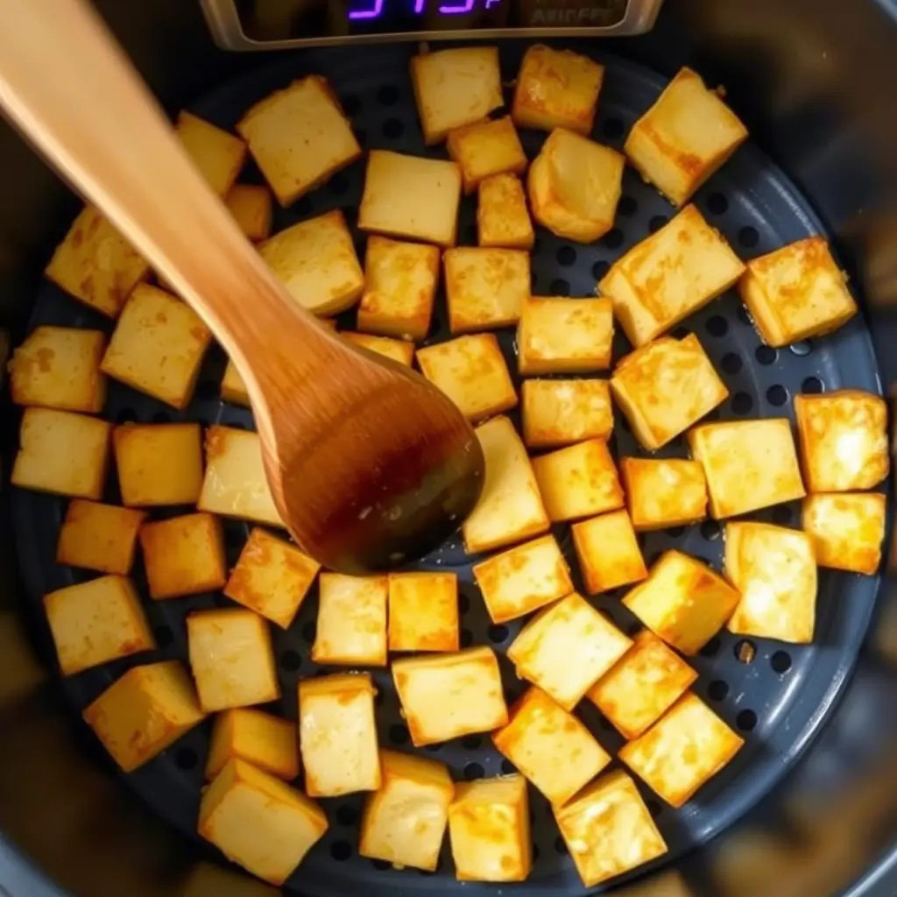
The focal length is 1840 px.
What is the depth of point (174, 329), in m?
0.40
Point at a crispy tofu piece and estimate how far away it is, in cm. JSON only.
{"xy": [670, 275], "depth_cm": 40.5}
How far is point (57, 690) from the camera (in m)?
0.40
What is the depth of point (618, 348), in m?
0.41
